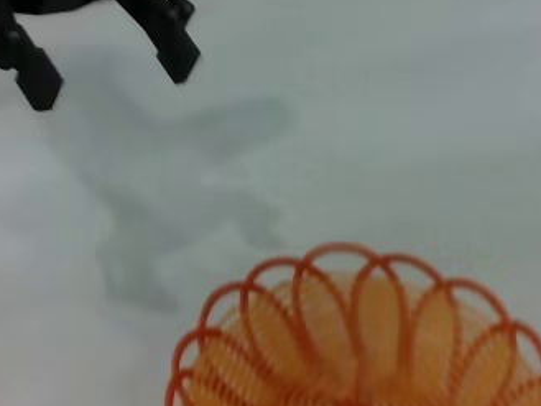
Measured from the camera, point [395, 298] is 405 millimetres away.
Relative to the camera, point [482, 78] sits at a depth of 667 millimetres.
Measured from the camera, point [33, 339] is 465 millimetres away.
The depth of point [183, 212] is 546 millimetres.
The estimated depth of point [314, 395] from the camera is 388 millimetres.
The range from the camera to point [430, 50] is 708 millimetres.
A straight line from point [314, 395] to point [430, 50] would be 382 millimetres long.
